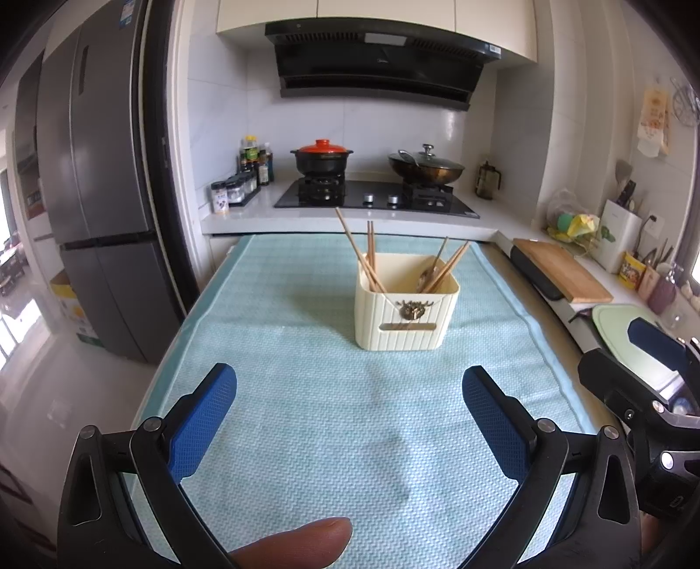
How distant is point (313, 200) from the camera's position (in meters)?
0.960

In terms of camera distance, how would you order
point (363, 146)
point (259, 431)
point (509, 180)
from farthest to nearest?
point (363, 146) > point (509, 180) > point (259, 431)

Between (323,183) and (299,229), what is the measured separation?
29.3cm

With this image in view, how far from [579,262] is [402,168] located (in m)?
0.742

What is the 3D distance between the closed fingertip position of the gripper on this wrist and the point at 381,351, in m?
0.349

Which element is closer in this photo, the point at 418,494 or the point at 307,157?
the point at 418,494

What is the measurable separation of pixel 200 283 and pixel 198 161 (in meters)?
0.435

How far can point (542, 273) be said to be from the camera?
1.934ft

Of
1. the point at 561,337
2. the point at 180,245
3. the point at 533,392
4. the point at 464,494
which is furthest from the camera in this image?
the point at 180,245

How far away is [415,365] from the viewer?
0.440 meters

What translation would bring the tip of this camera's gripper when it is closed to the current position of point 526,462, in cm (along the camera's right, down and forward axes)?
(5.2, 1.6, -7.7)

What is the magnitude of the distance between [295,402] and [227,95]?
3.792 feet

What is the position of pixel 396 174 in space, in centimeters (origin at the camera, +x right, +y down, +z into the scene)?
(24.6, -58.6, 127.9)

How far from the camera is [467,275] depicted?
68.2 cm

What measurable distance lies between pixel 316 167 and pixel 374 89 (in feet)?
1.591

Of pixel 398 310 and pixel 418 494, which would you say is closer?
pixel 418 494

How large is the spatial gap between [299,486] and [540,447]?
31.4cm

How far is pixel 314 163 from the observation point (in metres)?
0.944

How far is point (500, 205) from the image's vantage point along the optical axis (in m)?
1.108

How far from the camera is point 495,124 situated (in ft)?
3.469

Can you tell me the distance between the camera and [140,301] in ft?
3.070

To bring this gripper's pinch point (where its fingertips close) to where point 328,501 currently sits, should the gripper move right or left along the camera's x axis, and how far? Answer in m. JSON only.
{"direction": "left", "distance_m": 0.023}

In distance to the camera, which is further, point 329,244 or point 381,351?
point 329,244

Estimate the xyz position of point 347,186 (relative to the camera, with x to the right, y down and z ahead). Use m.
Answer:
(-0.002, -0.462, 1.148)

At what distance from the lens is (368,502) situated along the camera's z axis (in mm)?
252

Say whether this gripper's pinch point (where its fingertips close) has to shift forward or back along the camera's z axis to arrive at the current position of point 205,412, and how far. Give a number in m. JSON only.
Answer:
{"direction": "back", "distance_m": 0.050}

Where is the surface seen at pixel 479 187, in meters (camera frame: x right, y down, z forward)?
(0.672, -0.524, 1.193)
